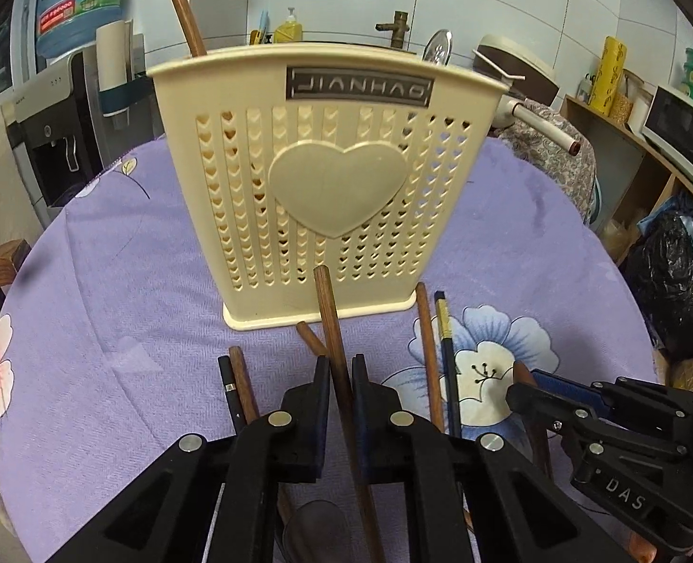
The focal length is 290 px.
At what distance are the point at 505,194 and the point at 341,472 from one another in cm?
36.4

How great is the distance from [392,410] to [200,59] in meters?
0.126

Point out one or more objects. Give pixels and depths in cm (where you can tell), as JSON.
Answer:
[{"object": "bench", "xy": [104, 301], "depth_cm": 17.2}, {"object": "cream holder", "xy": [337, 182], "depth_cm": 11.3}, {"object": "brown wooden stick", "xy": [330, 320], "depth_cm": 13.7}, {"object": "gold band", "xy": [444, 321]}]

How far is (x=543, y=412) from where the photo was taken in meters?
0.108

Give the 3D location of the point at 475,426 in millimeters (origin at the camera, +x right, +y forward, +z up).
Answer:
(78, 146, -86)

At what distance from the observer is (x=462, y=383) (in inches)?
6.52

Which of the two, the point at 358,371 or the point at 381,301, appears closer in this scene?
the point at 358,371

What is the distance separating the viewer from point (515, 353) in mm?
180

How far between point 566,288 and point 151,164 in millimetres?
510

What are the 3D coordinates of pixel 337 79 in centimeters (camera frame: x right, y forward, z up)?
(-0.3, 8.0, 6.7)

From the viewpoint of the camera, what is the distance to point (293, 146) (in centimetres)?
9.6

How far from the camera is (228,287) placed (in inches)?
5.89

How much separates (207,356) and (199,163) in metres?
0.117

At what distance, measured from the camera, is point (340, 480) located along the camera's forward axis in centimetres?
12.3

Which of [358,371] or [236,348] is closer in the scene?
[358,371]

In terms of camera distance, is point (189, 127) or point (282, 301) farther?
point (282, 301)

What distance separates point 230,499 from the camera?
0.047 metres

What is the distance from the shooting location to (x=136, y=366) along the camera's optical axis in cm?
14.5
